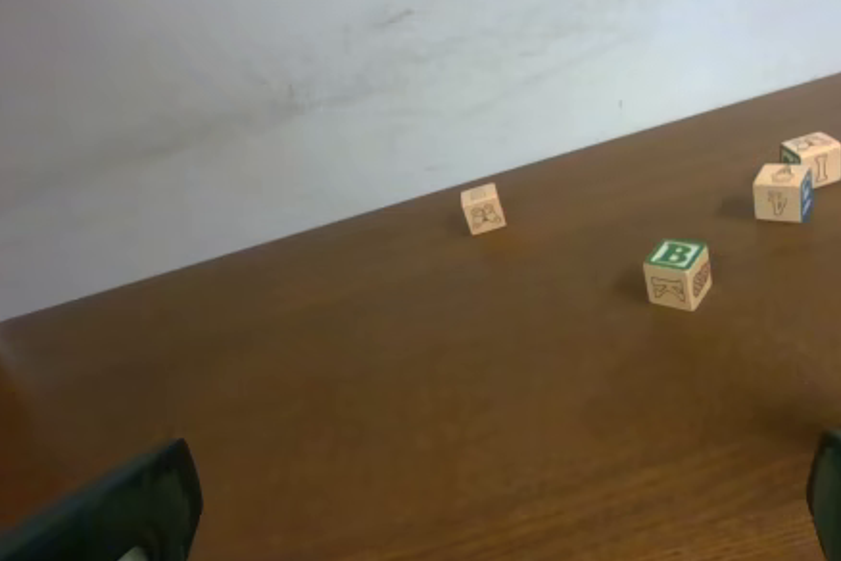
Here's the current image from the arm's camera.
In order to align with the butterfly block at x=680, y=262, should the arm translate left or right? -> Right.
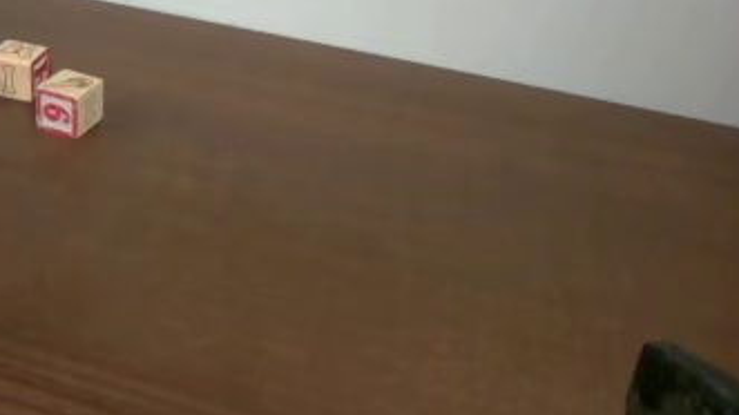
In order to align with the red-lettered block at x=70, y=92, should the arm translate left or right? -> Left.
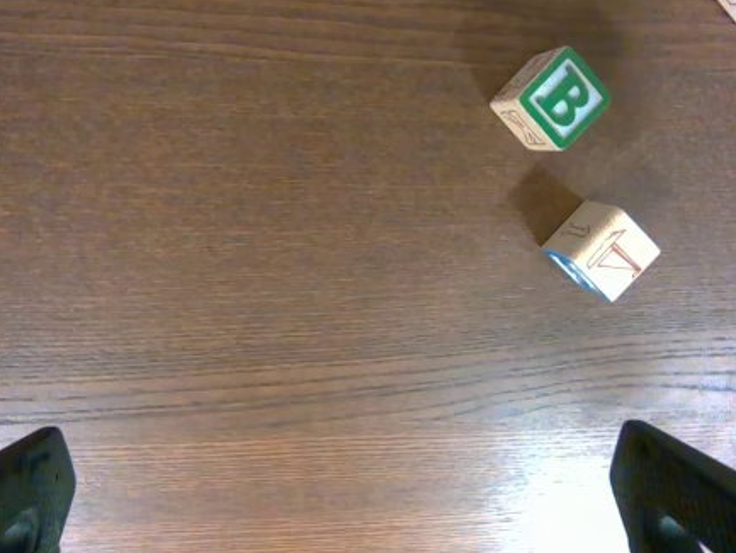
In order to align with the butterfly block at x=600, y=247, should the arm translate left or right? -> Right.
